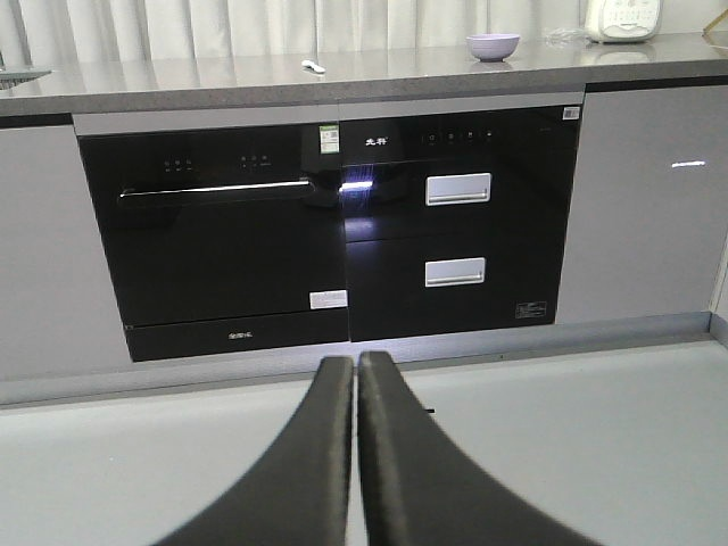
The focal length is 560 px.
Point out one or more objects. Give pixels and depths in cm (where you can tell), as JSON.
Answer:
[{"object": "lavender bowl", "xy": [493, 46], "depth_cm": 149.5}, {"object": "small pale spoon", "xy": [311, 65], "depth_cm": 145.1}, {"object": "grey countertop", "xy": [228, 82]}]

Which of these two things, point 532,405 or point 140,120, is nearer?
point 140,120

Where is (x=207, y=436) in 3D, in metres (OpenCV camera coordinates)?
(-0.369, 0.482, 1.465)

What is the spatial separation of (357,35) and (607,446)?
53.61 inches

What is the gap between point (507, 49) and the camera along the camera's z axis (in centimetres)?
151.5

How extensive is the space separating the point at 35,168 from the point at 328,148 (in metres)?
0.65

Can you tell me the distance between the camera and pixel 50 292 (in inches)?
54.55

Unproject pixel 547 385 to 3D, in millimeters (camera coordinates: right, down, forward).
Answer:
(527, 362, 1517)

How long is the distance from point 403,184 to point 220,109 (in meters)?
0.47

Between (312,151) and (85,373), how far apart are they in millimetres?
840

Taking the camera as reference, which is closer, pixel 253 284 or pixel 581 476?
pixel 581 476

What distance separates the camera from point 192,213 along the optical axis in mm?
1376

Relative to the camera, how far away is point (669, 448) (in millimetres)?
1295

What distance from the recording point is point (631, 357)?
1.61 m

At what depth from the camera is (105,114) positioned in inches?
48.32

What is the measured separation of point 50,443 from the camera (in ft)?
4.54

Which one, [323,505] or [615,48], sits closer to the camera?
[323,505]

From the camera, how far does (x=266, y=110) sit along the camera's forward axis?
126.4 cm
